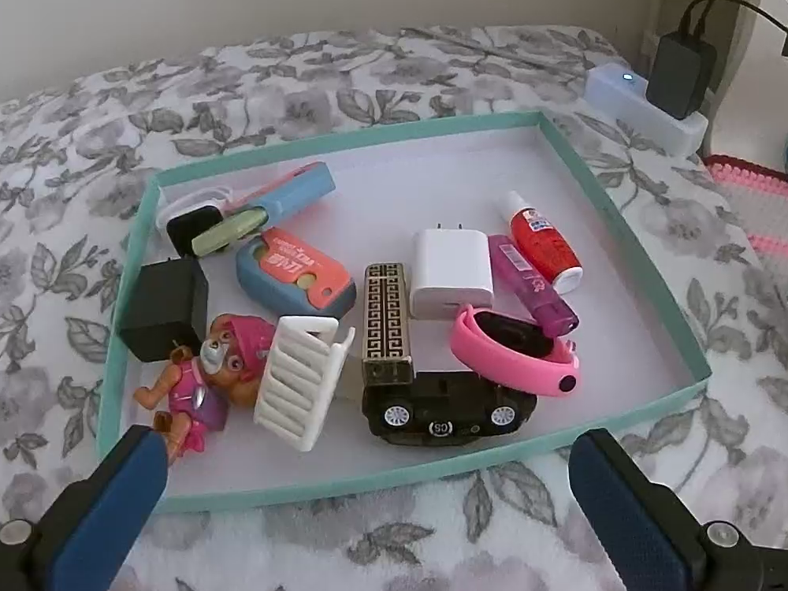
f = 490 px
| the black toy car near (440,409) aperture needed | 3 centimeters |
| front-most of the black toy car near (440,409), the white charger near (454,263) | the black toy car |
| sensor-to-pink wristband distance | 19 centimeters |
